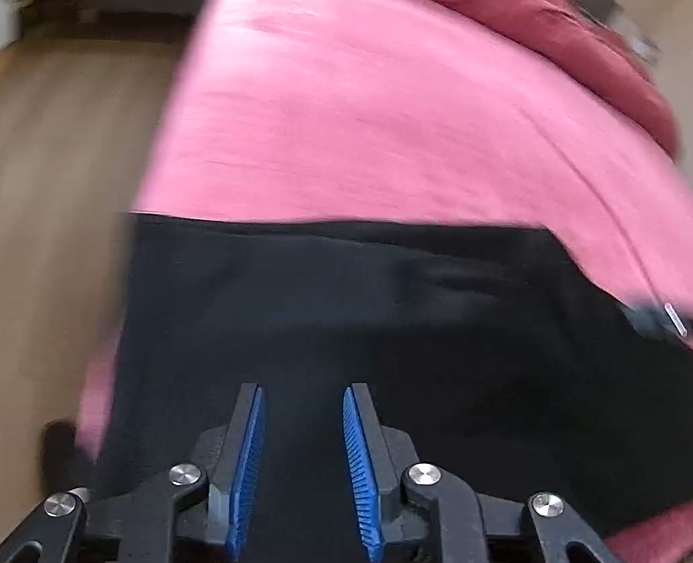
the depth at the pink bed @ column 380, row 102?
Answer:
0.449 m
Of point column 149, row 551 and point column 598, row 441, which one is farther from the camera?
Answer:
point column 598, row 441
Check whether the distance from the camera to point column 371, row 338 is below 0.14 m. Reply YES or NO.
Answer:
NO
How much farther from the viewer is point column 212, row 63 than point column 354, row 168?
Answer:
0.061 m
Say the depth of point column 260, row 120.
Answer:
0.367 m
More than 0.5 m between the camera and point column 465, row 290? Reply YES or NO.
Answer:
NO
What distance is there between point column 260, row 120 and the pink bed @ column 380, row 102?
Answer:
0.157 m
